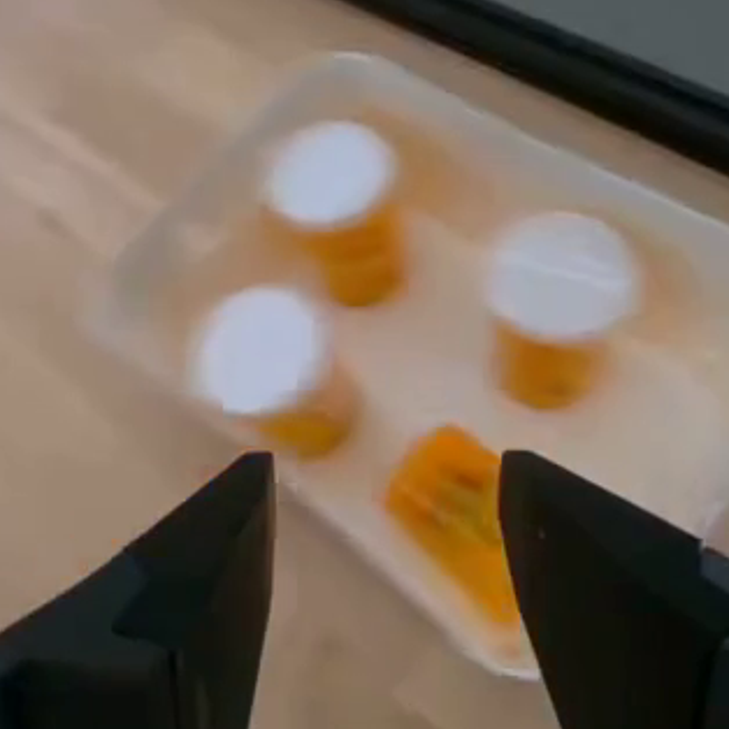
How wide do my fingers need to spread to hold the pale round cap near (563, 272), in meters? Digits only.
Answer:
0.043
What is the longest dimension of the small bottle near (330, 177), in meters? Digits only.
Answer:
0.073
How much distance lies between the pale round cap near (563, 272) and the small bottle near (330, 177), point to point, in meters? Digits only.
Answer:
0.090
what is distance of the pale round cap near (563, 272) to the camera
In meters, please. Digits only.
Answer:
0.225
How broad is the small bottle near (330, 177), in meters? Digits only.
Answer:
0.042
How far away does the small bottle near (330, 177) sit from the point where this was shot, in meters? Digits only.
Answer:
0.267
